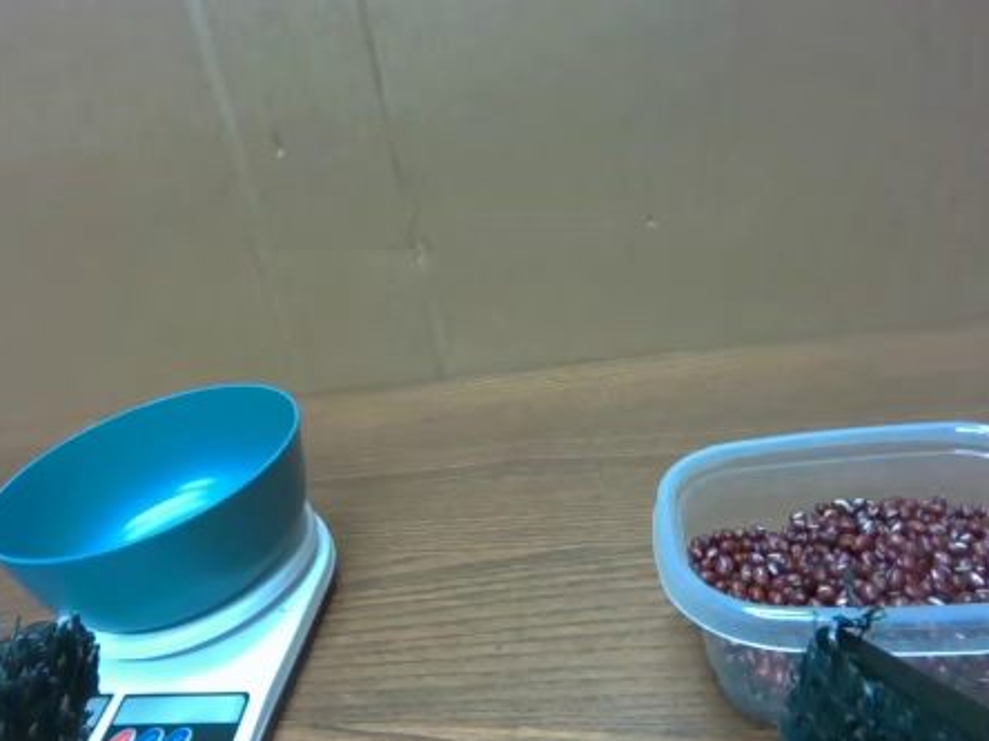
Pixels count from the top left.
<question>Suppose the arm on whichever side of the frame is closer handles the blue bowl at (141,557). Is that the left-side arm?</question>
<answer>yes</answer>
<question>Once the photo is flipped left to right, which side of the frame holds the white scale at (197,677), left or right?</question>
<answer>right</answer>
